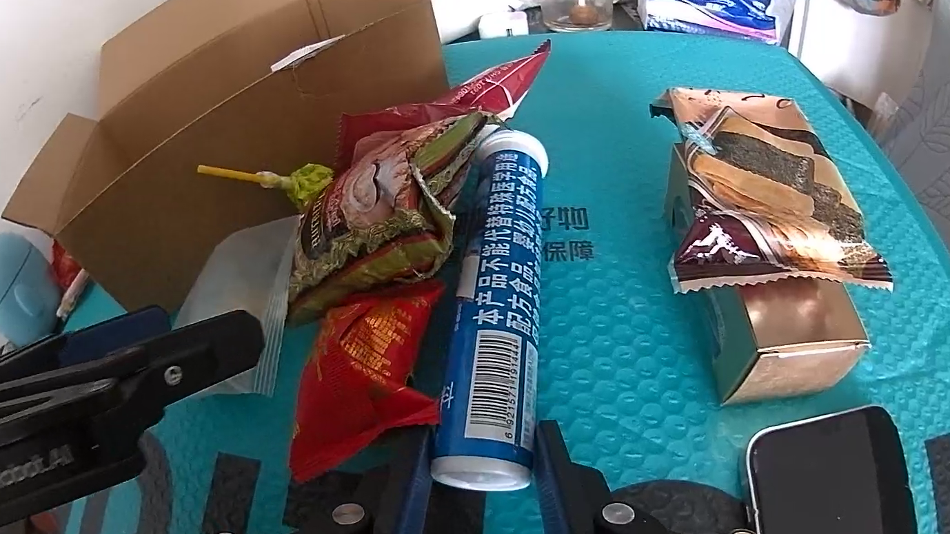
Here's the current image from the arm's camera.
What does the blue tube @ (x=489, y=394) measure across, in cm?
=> About 2.5 cm.
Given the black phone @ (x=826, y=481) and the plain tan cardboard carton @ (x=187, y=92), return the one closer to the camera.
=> The black phone.
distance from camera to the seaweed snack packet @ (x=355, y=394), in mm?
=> About 121 mm.
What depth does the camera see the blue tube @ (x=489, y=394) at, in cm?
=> About 11.1 cm.
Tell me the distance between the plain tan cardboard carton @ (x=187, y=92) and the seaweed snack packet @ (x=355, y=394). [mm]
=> About 375 mm.
